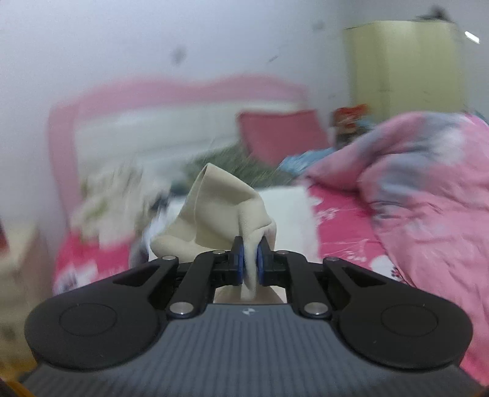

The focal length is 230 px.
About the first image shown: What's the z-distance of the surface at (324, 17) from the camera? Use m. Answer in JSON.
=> {"value_m": 1.497}
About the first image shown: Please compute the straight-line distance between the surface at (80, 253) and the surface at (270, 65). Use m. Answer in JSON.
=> {"value_m": 1.414}
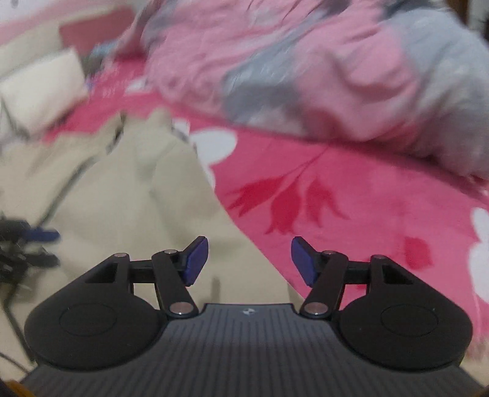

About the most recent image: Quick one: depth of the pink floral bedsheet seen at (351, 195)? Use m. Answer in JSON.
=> {"value_m": 0.273}
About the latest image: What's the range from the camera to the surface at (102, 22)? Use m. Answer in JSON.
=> {"value_m": 0.934}
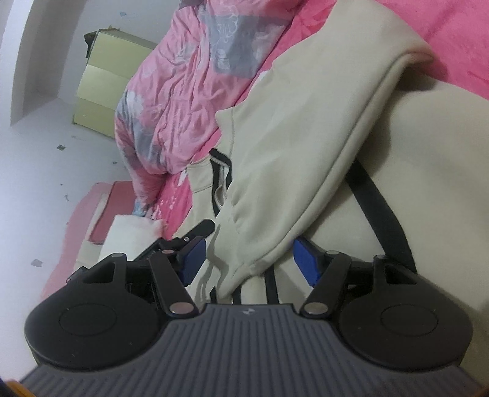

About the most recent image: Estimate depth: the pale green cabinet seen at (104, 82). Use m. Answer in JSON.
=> {"value_m": 1.706}
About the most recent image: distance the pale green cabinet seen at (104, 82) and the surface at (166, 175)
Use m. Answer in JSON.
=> {"value_m": 1.454}
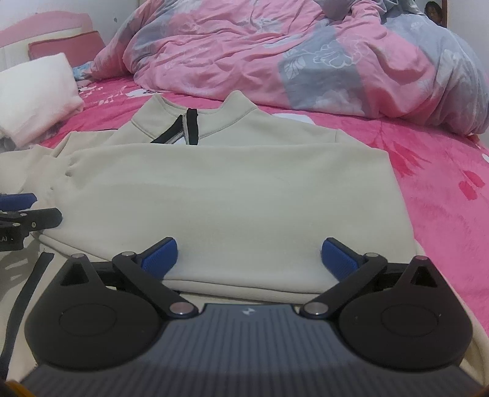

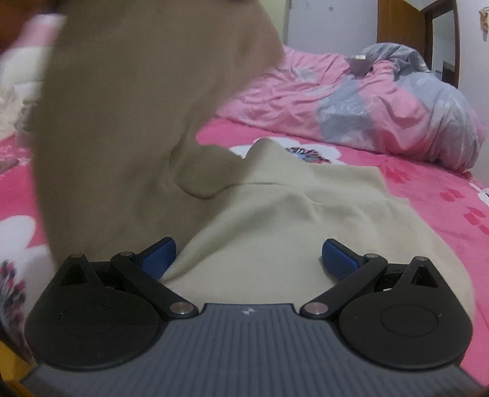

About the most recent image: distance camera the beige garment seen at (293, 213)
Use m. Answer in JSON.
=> {"value_m": 0.152}
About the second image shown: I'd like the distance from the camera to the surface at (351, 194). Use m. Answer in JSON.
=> {"value_m": 0.275}
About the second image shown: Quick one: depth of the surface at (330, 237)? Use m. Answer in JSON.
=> {"value_m": 0.231}
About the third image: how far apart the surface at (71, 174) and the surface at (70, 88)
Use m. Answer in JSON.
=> {"value_m": 1.308}
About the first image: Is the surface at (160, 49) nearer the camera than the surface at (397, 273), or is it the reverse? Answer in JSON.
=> {"value": "surface at (397, 273)"}
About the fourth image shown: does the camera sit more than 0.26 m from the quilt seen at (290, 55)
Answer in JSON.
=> {"value": true}
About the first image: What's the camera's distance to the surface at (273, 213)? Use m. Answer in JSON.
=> {"value_m": 0.463}
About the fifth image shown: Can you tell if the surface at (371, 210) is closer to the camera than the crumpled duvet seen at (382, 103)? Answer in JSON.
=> {"value": true}
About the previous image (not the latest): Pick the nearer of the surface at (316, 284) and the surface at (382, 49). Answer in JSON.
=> {"value": "surface at (316, 284)"}
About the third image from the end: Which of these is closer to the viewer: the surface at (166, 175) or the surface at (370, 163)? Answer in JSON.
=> {"value": "surface at (370, 163)"}
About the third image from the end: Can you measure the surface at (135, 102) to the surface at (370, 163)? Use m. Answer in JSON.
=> {"value_m": 0.922}
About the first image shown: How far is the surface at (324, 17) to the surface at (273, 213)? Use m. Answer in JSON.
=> {"value_m": 1.973}
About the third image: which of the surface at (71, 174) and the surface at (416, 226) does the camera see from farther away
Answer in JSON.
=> {"value": "surface at (71, 174)"}
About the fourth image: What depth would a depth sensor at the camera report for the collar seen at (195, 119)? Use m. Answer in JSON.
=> {"value_m": 0.309}
